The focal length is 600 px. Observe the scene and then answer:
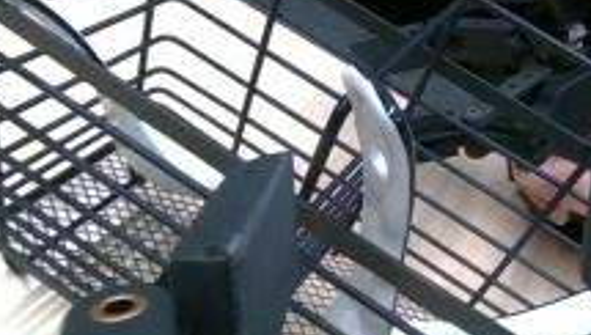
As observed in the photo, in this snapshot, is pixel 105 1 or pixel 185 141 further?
pixel 105 1

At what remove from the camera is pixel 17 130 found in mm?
290

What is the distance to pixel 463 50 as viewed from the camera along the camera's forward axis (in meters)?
0.289

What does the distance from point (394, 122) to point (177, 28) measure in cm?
28.7

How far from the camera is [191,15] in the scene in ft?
1.256

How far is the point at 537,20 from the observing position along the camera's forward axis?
26.7cm

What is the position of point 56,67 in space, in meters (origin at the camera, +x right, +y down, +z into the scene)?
(-0.118, -0.051, 0.322)

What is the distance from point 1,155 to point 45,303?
6.7 cm

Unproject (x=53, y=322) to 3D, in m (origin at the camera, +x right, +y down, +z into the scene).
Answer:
(-0.085, 0.055, 0.230)

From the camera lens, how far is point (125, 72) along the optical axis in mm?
332

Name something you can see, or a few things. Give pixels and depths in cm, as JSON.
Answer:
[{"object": "spoon handle", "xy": [380, 185], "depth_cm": 11.5}]

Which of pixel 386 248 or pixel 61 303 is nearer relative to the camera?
pixel 386 248

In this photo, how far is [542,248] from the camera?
31.5cm

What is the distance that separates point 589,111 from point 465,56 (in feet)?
0.238

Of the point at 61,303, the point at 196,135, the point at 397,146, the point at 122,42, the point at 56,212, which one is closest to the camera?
the point at 397,146

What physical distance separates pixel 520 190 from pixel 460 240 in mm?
60

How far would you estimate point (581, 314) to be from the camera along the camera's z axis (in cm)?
17.4

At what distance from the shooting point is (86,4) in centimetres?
36.3
